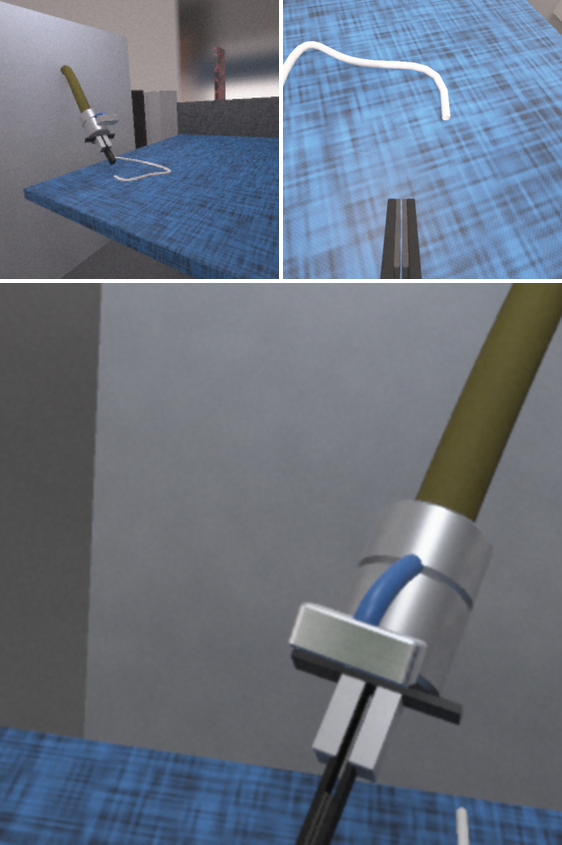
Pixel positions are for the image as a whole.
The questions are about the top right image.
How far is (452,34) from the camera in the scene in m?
0.215

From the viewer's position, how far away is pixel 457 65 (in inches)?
7.64

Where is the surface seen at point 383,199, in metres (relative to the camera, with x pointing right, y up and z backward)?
(-0.026, -0.040, -0.131)

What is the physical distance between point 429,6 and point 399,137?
0.176 metres

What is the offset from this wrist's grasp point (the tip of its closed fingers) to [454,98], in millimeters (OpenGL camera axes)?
(40, 77, -66)

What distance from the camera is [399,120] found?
0.524 feet

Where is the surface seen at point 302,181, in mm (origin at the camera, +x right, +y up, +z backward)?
(-82, -29, -129)

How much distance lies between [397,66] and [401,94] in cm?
2.9

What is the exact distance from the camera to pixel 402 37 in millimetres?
204

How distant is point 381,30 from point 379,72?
60 mm

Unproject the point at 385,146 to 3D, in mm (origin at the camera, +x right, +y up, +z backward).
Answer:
(-28, -5, -148)

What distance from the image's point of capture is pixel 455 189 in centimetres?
14.0

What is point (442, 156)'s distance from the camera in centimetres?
15.0

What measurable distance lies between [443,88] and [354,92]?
0.250ft

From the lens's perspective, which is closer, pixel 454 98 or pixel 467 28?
pixel 454 98

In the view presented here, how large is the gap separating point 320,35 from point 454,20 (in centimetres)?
14.4

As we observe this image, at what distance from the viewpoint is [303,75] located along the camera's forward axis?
169mm

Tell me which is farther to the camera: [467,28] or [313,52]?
[467,28]

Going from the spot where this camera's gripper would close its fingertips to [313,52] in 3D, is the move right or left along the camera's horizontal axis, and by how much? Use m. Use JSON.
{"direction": "left", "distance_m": 0.092}

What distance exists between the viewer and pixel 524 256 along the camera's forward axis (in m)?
0.127

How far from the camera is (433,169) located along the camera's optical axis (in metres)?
0.144

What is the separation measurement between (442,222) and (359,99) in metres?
0.115

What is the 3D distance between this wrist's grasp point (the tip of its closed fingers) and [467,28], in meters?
0.206
